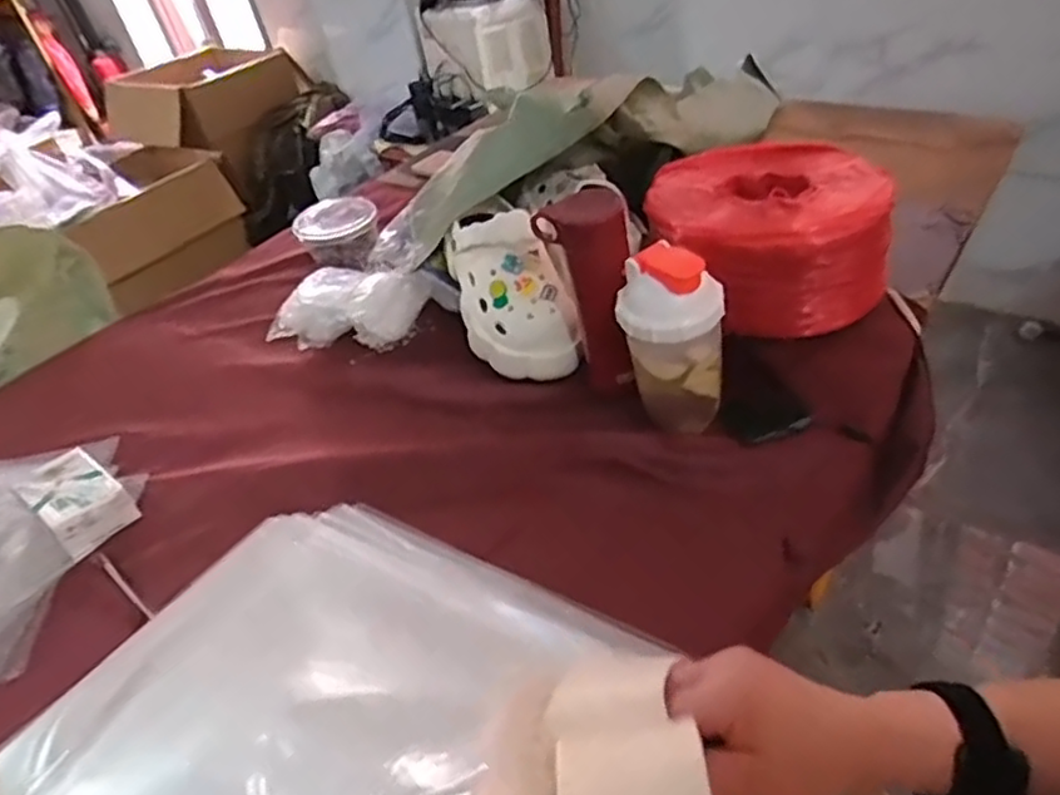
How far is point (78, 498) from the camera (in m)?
0.709
